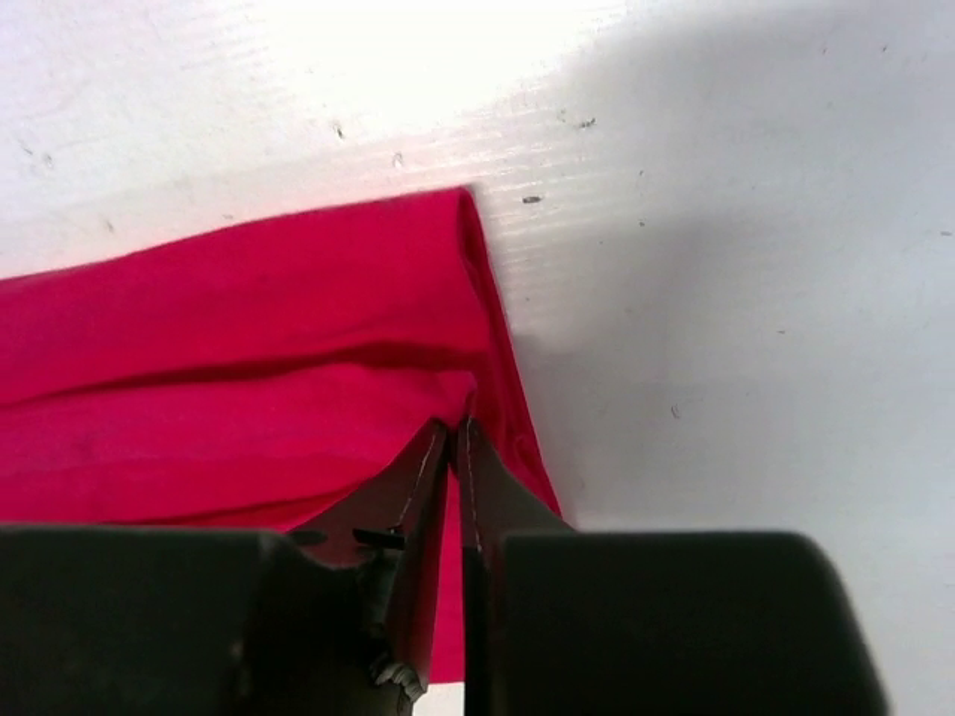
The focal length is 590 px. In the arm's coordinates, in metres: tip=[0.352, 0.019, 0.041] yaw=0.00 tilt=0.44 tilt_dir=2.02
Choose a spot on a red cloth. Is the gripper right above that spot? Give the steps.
Red cloth: at (220, 379)
Where the gripper would land: (472, 387)
Error right in the image ~ -0.084 m
Error up in the image ~ -0.008 m
Image right, in the arm's axes = (cos(yaw), sin(yaw)) = (cos(0.00), sin(0.00)) = (1.000, 0.000)
Image up, in the arm's axes = (-sin(yaw), cos(yaw)) = (0.000, 1.000)
Move = error right * image right + error up * image up = -0.084 * (1.000, 0.000) + (-0.008) * (0.000, 1.000) = (-0.084, -0.008) m
Goal = tip + move = (0.352, 0.019) + (-0.084, -0.008) = (0.268, 0.011) m
Length of the move = sqrt((-0.084)**2 + (-0.008)**2) = 0.084 m
Lined up (within 0.02 m)? 0.084 >= 0.02, so no
